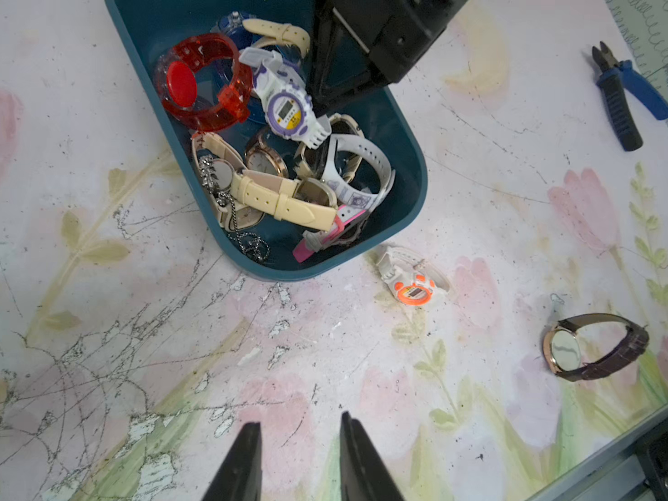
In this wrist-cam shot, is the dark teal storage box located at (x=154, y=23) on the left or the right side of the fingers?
left

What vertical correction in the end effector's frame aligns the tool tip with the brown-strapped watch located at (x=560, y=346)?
down by 11.8 centimeters

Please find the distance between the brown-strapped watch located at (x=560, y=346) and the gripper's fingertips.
33.8 centimeters

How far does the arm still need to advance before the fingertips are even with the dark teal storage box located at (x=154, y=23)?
23.3 centimeters

